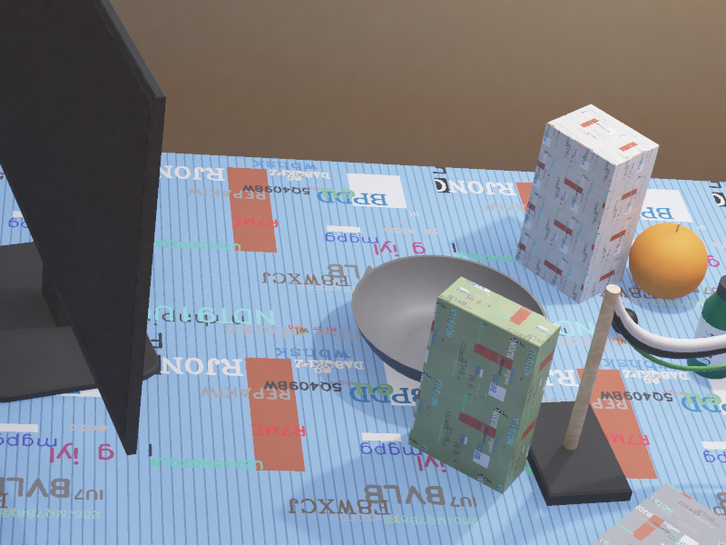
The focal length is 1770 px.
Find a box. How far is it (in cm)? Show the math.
Pixel: (482, 383)
Endpoints: (423, 370), (541, 400)
Apparent span = √((541 − 423)² + (400 − 370)²) = 122 px
Physical span ≈ 10.5 cm
Distance = focal length × physical span / apparent span = 1770 × 10.5 / 122 = 152.3 cm
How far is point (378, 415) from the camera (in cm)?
161.3
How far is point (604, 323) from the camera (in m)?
1.503
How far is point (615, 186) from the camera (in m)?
1.718
